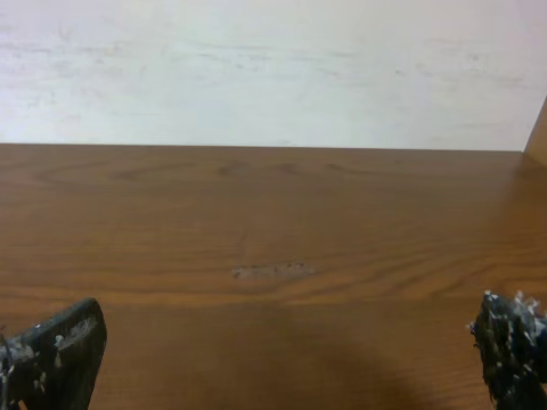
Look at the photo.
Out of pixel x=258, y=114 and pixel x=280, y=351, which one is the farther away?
pixel x=258, y=114

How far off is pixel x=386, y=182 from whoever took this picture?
about 53.1 centimetres

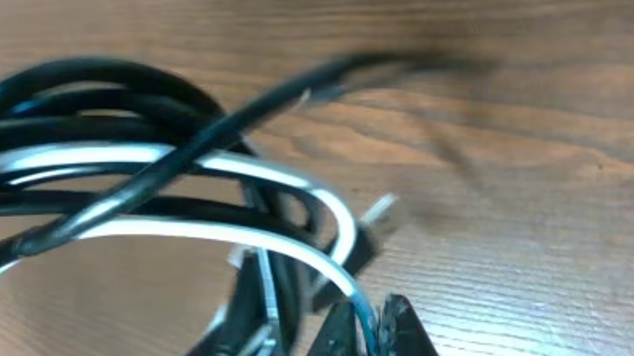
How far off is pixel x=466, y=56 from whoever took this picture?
about 26.8 centimetres

